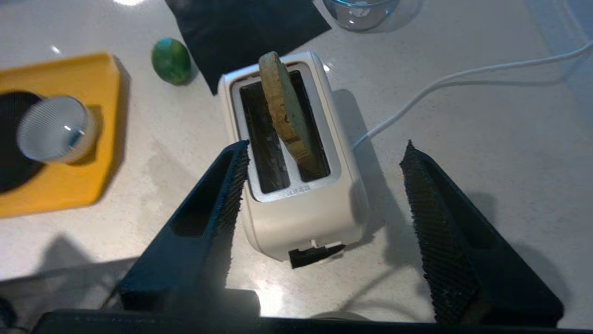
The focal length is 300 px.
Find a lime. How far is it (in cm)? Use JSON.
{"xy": [172, 64], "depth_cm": 49.7}
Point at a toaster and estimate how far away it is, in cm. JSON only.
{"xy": [303, 214], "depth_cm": 29.1}
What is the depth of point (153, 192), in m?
0.47
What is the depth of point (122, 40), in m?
0.58
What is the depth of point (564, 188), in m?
0.43
